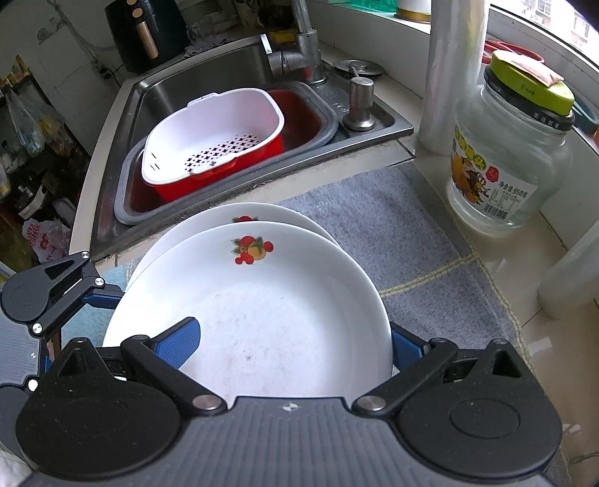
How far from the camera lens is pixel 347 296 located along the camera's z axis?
0.453 ft

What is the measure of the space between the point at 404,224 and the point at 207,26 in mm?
864

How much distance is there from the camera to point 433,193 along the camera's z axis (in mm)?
235

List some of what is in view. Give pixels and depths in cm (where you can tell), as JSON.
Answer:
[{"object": "sink", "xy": [210, 75], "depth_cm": 62.4}, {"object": "red basin", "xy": [213, 146], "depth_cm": 43.8}, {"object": "glass jar", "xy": [509, 160]}]

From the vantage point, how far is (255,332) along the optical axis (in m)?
0.153

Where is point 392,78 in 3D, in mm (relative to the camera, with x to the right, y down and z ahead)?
(165, -291, 362)

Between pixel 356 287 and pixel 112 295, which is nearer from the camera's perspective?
pixel 356 287

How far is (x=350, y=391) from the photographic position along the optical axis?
120 millimetres

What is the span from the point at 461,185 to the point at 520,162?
67 mm

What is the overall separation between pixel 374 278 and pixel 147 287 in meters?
0.159

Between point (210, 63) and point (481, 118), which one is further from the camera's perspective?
point (210, 63)

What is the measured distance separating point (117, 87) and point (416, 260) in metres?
1.691

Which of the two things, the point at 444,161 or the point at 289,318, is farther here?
the point at 444,161

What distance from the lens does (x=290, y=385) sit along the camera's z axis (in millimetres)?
136

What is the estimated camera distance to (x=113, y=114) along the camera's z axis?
1.671 feet

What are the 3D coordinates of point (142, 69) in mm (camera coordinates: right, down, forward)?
(-460, -587, 628)

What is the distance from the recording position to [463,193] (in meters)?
0.204

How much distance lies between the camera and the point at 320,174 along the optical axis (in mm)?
272
